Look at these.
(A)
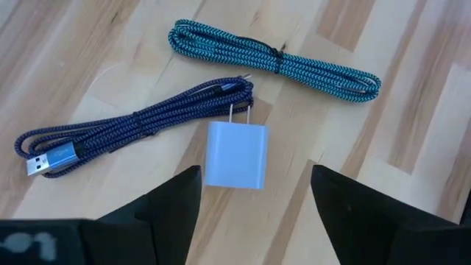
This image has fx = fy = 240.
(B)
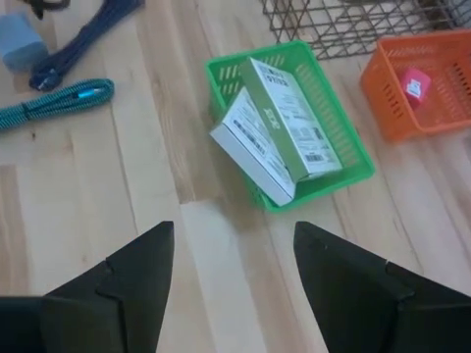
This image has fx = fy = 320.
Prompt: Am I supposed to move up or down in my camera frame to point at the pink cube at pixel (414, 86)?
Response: Up.

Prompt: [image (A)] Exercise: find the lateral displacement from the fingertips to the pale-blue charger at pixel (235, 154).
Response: Left by 1.1 centimetres.

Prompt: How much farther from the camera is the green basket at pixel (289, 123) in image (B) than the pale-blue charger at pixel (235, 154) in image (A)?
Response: 10.9 centimetres.

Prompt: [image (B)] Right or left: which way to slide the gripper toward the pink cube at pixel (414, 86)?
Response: Right.

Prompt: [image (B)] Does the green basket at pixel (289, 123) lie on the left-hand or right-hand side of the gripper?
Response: Right.

